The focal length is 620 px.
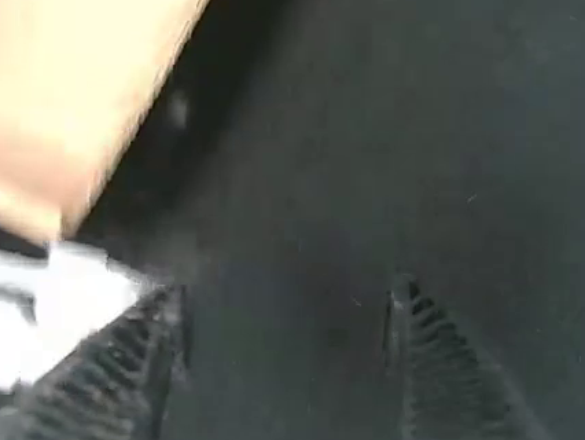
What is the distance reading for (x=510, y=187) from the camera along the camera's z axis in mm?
256

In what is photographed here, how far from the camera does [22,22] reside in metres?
0.198

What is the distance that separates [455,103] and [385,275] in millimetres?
74

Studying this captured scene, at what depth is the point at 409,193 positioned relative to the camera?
0.241m

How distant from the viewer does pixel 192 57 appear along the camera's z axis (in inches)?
8.54

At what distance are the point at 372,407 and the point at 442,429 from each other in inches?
5.86

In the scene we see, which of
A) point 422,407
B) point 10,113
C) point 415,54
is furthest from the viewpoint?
point 415,54

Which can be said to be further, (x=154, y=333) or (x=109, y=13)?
(x=109, y=13)

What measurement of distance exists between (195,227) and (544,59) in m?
0.160

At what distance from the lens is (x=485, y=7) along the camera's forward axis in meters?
0.255

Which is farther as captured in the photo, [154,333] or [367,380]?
[367,380]

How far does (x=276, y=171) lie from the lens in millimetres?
224

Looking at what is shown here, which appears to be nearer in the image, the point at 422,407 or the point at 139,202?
the point at 422,407

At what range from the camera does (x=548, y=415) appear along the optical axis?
0.845ft

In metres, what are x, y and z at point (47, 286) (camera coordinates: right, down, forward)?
(-0.080, 0.022, 0.199)

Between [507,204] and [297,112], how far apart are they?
0.309 feet

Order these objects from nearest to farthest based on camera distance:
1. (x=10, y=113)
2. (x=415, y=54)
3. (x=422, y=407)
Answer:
(x=422, y=407) < (x=10, y=113) < (x=415, y=54)

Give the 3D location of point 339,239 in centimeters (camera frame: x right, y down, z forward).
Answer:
(1.7, 0.7, 23.2)

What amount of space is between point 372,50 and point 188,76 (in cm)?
7.2

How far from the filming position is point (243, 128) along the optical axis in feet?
0.725

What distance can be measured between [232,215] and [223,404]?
66 millimetres

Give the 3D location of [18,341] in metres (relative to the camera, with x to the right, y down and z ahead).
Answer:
(-0.088, 0.039, 0.196)

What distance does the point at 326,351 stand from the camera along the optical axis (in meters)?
0.229
